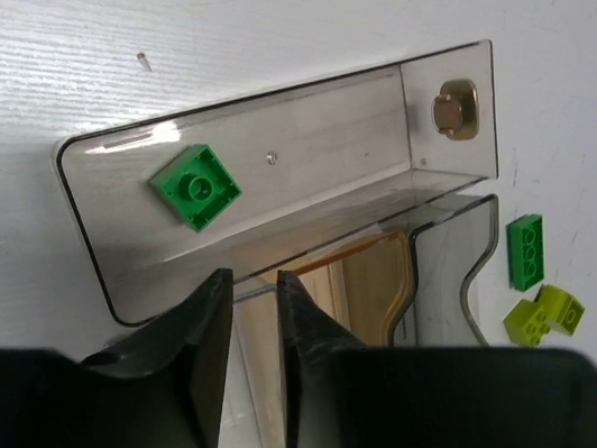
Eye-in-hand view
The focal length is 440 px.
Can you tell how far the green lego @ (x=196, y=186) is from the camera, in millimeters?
That's 219 mm.
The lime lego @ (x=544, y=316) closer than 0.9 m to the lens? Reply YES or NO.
YES.
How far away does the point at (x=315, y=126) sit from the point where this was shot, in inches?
The point at (x=315, y=126) sits about 10.6 in away.
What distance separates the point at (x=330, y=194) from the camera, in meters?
That's 0.286 m.
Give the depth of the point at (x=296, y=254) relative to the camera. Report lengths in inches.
8.5 in.
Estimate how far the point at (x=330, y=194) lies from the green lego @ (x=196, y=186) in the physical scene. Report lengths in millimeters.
Estimated: 98 mm.
